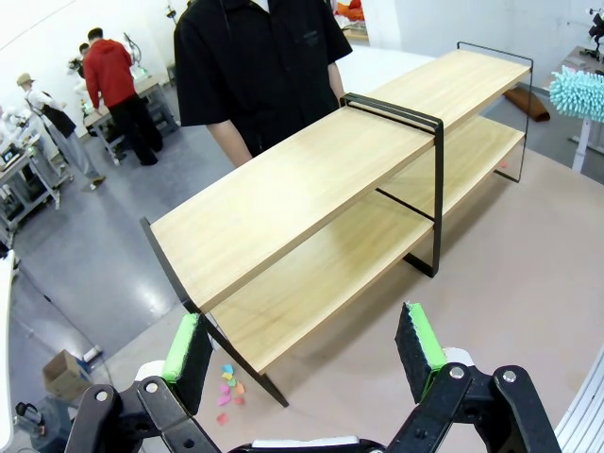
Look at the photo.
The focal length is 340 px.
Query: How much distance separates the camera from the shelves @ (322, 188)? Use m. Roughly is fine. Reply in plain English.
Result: 0.4 m from the camera.
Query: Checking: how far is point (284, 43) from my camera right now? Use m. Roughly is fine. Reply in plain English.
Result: Close to 0.7 m.
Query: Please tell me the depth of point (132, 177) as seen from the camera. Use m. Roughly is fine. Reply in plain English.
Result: That's 3.3 m.
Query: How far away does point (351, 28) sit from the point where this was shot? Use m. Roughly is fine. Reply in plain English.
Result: 2.5 m.
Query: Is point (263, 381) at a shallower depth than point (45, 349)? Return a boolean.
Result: true
